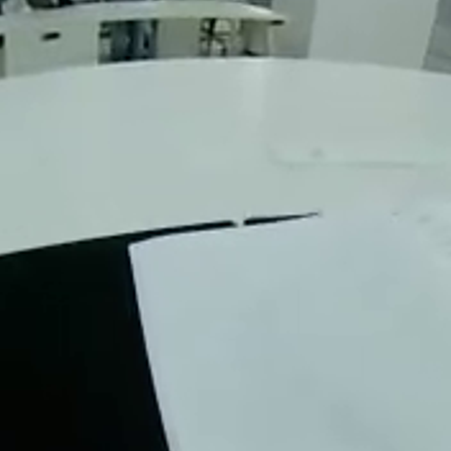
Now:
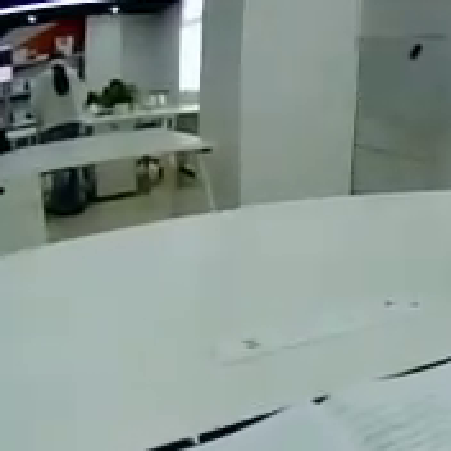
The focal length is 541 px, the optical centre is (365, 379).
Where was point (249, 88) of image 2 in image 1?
out of view
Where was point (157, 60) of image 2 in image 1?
out of view
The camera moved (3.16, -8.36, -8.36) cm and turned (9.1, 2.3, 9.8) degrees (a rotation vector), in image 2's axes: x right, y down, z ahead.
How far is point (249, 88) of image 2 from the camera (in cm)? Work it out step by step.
Same point in image 1: out of view, so can't triangulate
Depth by eye: about 249.6 cm
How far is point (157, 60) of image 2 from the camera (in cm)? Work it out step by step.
Same point in image 1: out of view, so can't triangulate
Depth by eye: about 624.1 cm
